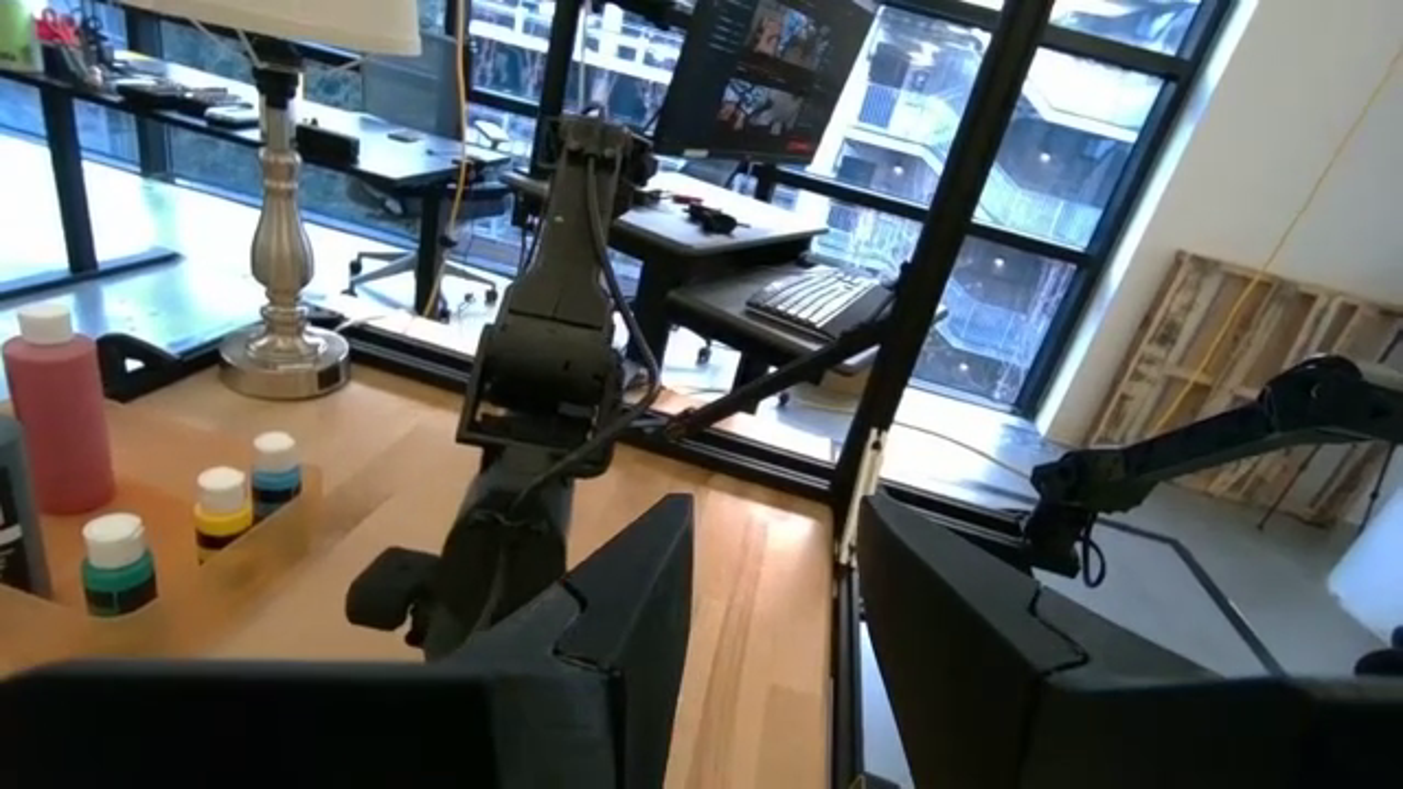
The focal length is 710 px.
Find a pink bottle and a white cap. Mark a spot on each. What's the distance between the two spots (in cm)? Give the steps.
Pink bottle: pixel (51, 353), depth ~ 49.6 cm
White cap: pixel (115, 533), depth ~ 41.5 cm
Offset across the image ~ 15.9 cm
Depth offset = 49.6 - 41.5 = 8.1 cm
Total distance = sqrt(offset across the image**2 + depth offset**2) = sqrt(15.9**2 + 8.1**2) = 17.8 cm
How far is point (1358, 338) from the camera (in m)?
3.063
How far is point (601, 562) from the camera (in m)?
0.081
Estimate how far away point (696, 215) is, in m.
1.391
